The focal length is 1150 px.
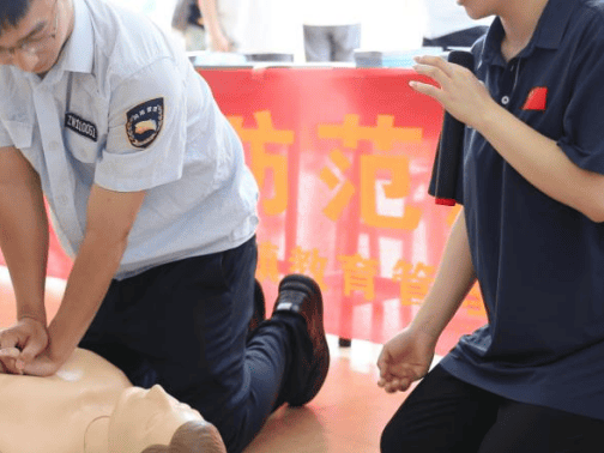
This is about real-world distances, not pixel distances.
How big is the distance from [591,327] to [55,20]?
82 cm

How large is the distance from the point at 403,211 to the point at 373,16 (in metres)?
5.23

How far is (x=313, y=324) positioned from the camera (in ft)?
7.10

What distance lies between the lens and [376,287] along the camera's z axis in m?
2.52

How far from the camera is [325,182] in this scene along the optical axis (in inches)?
102

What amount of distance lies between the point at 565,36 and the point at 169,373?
2.57 ft

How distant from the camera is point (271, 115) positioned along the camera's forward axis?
2.69 metres

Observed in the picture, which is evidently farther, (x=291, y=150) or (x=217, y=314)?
(x=291, y=150)

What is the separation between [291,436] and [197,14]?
2367 millimetres

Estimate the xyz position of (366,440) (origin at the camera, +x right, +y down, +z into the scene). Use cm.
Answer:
(11, 37, 200)

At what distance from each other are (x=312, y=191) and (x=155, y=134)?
108cm

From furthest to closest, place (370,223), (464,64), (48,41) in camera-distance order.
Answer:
(370,223) > (464,64) > (48,41)

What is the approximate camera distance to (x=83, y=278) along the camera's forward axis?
5.29 ft

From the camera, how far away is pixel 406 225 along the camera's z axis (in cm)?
245

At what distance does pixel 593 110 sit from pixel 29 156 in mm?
828

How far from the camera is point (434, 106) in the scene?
2.35m

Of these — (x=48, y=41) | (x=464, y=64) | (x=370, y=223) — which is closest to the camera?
(x=48, y=41)

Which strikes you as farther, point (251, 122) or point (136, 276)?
point (251, 122)

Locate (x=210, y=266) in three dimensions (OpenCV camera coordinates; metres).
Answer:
(-0.15, 0.06, 1.82)

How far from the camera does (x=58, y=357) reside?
1.64 metres

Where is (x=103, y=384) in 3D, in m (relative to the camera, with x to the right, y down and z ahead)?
(-0.29, 0.23, 1.66)

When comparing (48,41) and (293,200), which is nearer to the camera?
(48,41)

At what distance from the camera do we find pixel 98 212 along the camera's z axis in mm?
1595
